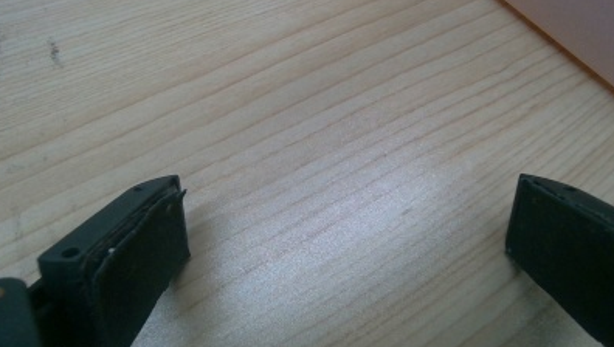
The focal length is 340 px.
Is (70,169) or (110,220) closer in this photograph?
(110,220)

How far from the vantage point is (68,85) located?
0.424 ft

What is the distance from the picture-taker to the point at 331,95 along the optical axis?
0.415 feet

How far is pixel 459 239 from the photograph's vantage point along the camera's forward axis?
10.4cm

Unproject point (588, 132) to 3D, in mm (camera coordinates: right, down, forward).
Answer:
(101, -15, 119)

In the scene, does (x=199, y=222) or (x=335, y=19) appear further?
(x=335, y=19)

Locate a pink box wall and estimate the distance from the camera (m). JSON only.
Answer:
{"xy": [577, 30], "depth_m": 0.124}

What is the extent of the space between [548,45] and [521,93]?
1.18 inches

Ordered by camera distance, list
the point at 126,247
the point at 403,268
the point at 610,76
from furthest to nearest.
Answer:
the point at 610,76
the point at 403,268
the point at 126,247

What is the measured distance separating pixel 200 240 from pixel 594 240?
3.81 inches

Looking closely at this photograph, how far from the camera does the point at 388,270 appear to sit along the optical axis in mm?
100

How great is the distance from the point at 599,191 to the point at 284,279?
10.7cm

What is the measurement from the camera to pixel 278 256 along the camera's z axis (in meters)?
0.102

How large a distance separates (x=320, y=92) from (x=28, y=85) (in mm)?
113

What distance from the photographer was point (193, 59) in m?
0.134

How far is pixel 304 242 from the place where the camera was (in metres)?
0.104

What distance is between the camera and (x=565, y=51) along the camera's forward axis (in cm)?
13.5

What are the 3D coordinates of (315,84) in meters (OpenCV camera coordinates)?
(0.003, -0.034, 0.129)
